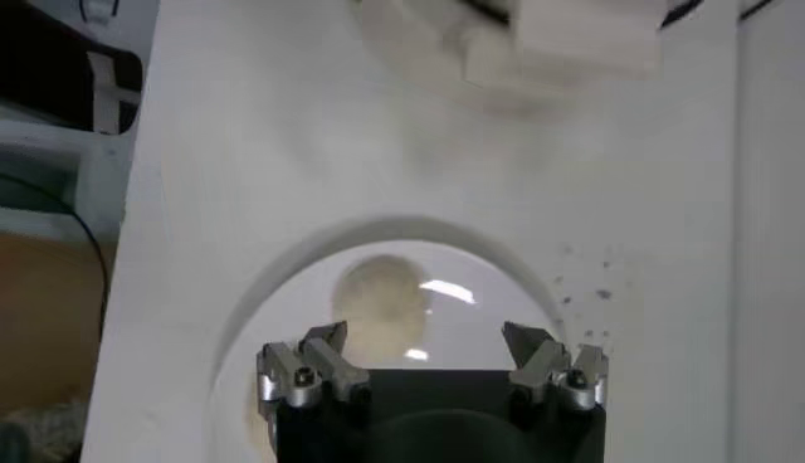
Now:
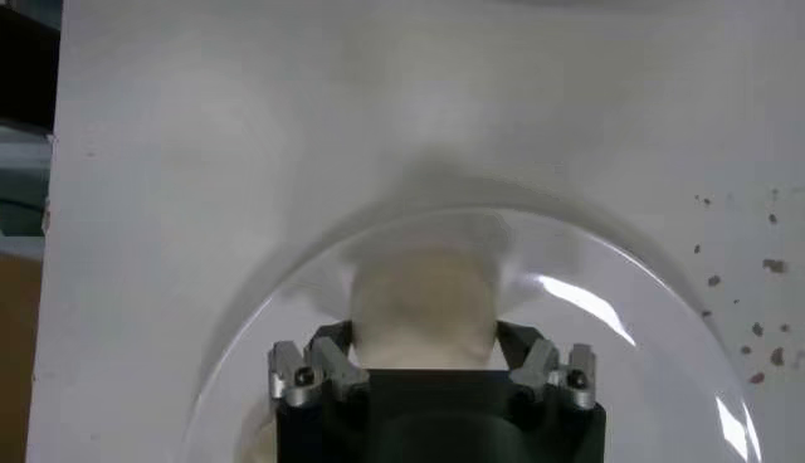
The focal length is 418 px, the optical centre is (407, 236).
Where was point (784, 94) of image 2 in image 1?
[620, 185]
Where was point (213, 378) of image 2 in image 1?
[235, 338]
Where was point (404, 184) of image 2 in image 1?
[373, 219]
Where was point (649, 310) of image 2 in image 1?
[522, 315]
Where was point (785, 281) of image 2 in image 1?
[611, 304]
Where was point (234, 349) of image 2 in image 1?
[251, 320]
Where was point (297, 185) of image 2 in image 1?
[300, 213]
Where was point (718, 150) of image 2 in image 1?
[577, 216]
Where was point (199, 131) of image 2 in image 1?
[233, 168]
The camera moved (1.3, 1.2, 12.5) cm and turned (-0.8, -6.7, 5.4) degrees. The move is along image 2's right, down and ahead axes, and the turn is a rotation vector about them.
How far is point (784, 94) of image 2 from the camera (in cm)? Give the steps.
Match in image 1: (620, 185)
Lens distortion: small
Without the rotation = (620, 185) rotated by (0.8, 6.7, -5.4) degrees = (680, 152)
Disparity in x = 680 - 784 = -104 px
Pixels from centre = 680 - 407 = 273 px
Depth = (focal length × move right - pixels from centre × move ahead) / disparity = (418 × 1.3 - 273 × 12.5) / (-104) = (543.4 - 3412.5) / (-104) = -2869.1 / (-104) = 27.6 cm
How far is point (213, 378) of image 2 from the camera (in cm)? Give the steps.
Match in image 1: (235, 338)
Lens distortion: small
Without the rotation = (235, 338) rotated by (0.8, 6.7, -5.4) degrees = (300, 341)
Disparity in x = 300 - 213 = 87 px
Pixels from centre = 300 - 407 = -107 px
Depth = (focal length × move right - pixels from centre × move ahead) / disparity = (418 × 1.3 - (-107) × 12.5) / 87 = (543.4 - (-1337.5)) / 87 = 1880.9 / 87 = 21.6 cm
